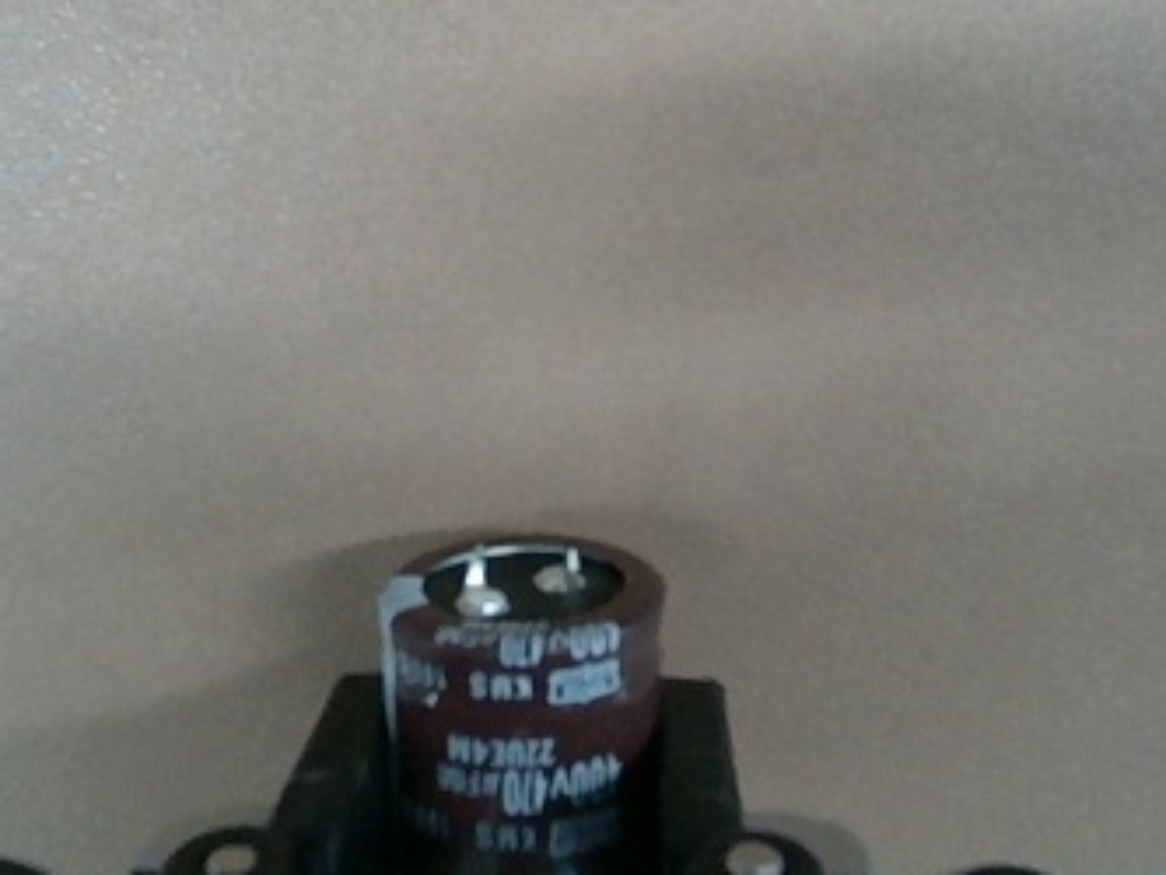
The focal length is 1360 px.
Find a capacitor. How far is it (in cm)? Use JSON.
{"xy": [512, 782], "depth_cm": 12.7}
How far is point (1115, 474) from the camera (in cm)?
17.3
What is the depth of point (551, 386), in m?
0.170
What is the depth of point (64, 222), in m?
0.167
